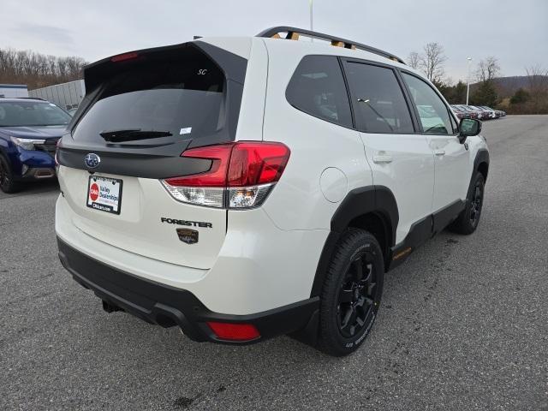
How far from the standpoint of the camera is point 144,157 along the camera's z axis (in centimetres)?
181

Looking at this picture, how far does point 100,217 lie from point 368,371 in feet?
5.64

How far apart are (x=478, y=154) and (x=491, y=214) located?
1.63 metres

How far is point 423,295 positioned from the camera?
317 cm

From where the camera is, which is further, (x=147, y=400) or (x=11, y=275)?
(x=11, y=275)

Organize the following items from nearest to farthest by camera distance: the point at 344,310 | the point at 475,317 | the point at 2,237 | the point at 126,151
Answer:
the point at 126,151 → the point at 344,310 → the point at 475,317 → the point at 2,237

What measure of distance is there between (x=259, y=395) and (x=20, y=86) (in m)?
35.0

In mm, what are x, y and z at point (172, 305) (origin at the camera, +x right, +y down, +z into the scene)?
(-460, 453, 1808)

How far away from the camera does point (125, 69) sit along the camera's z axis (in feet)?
7.69

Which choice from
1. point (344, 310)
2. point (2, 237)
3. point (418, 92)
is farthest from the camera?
point (2, 237)

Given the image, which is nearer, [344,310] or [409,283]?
[344,310]

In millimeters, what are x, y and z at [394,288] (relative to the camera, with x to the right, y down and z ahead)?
(992, 688, 3285)

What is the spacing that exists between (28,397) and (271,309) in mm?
1410

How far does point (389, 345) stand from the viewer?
8.22 feet

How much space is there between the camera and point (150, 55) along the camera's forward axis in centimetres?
212

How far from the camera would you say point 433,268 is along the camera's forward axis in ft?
12.1

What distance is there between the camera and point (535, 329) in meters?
2.65

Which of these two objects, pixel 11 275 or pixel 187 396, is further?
pixel 11 275

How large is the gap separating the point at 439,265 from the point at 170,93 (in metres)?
2.93

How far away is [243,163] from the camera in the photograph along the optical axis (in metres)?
1.67

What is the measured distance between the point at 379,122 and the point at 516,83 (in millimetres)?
81355

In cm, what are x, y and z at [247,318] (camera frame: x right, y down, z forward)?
(-11, 49, 173)

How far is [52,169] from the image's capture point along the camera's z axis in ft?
22.2
